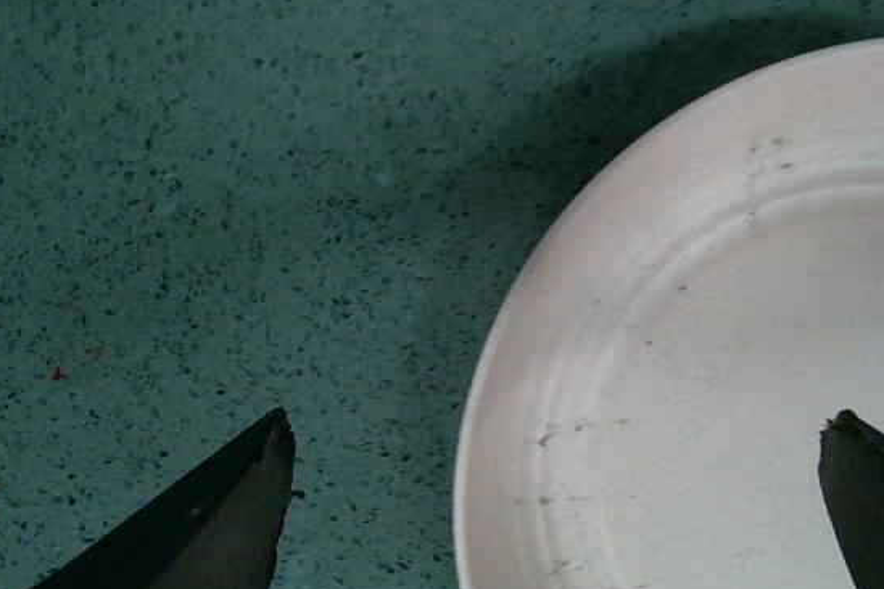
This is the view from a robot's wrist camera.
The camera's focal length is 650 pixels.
Operator: What is the fingertip distance to the cream plate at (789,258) (mm)?
Robot: 112 millimeters
